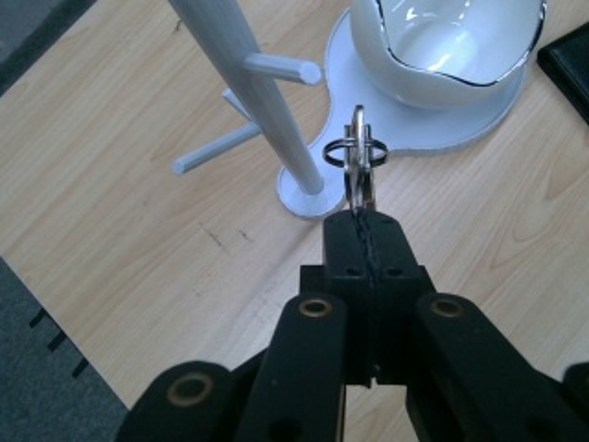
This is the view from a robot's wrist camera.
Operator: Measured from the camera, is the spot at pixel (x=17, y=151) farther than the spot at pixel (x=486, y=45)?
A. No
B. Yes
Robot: B
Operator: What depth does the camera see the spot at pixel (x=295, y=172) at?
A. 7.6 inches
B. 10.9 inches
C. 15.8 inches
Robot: B
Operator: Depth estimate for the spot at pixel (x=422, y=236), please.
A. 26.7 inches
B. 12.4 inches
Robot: B
